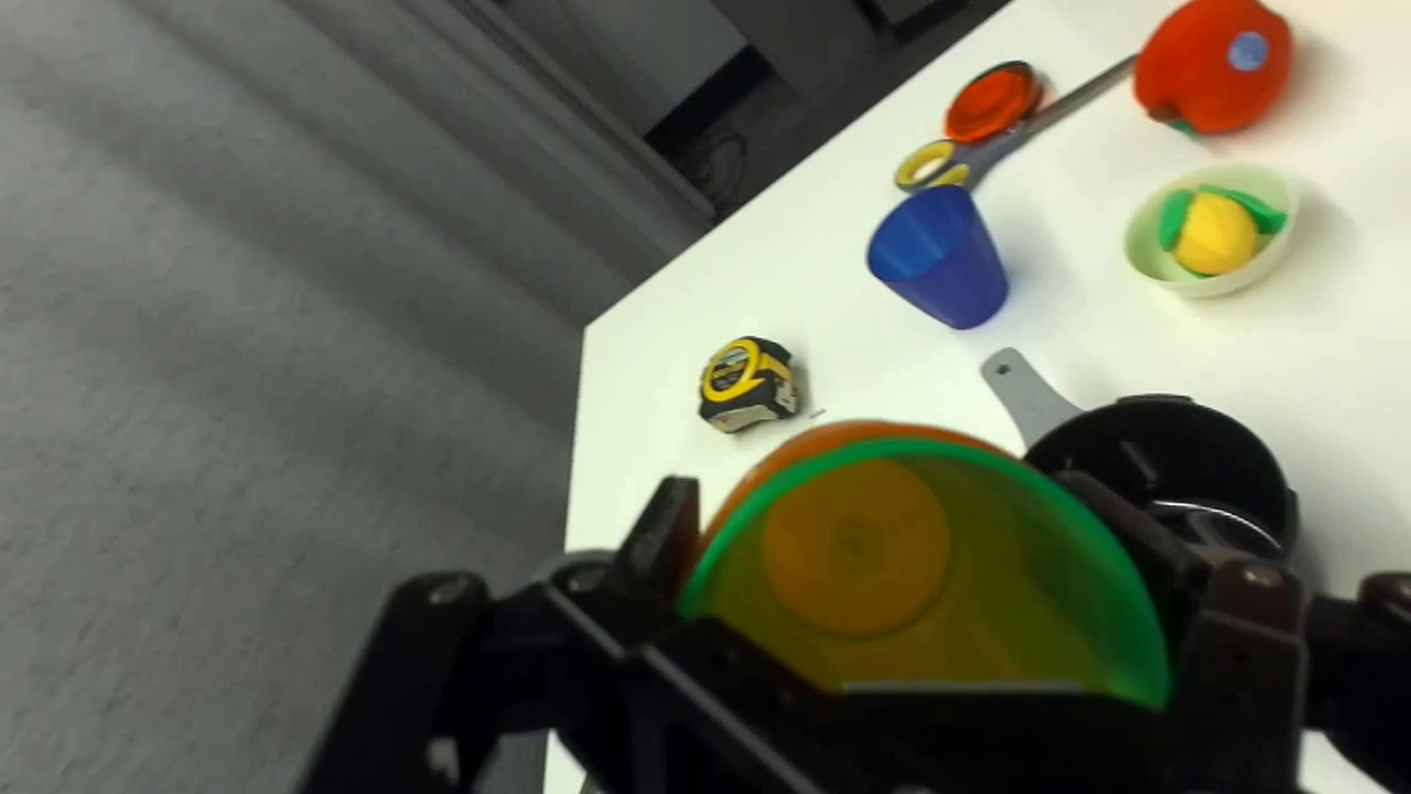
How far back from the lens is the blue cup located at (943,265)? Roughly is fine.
51 cm.
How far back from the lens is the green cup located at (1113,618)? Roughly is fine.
14 cm.
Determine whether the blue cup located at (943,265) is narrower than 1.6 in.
No.
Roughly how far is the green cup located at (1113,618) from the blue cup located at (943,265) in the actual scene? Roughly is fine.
40 cm.
